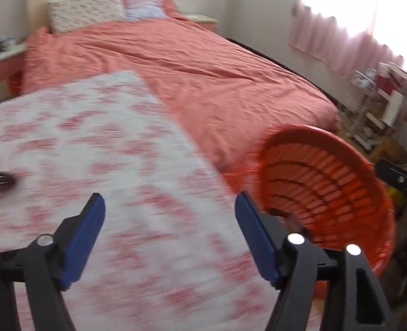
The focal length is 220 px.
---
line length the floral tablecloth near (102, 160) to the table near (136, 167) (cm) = 4.1
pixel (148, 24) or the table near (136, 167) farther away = pixel (148, 24)
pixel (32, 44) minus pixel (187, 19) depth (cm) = -69.0
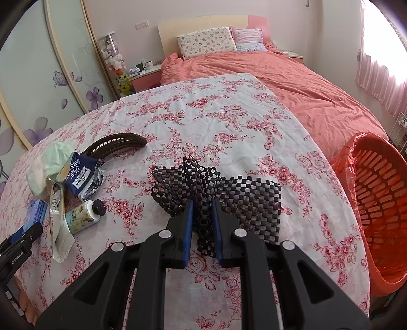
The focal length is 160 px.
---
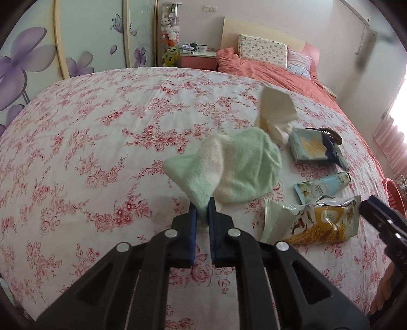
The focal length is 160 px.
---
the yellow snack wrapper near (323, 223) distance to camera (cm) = 10.6
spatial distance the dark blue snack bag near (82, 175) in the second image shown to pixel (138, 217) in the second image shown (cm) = 9.4
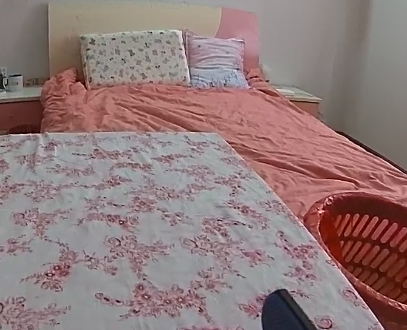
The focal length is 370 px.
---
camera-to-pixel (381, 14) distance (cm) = 279.5
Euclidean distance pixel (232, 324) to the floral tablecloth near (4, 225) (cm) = 26.2
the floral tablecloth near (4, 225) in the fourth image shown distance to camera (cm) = 36.0
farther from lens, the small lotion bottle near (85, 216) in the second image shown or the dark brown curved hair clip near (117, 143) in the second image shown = dark brown curved hair clip
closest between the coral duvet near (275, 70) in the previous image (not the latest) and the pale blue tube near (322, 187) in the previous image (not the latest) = pale blue tube
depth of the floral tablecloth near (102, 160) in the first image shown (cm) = 22.4
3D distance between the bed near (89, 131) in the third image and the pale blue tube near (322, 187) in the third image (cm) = 32.0
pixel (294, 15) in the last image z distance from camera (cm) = 281.0
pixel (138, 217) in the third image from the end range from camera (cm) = 13.1
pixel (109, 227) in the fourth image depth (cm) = 38.9
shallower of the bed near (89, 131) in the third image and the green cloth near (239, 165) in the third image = green cloth
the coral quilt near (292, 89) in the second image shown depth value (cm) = 77.0
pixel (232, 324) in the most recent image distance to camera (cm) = 28.6
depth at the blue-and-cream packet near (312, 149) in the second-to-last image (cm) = 17.4
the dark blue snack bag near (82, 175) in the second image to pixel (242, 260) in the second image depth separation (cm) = 8.5
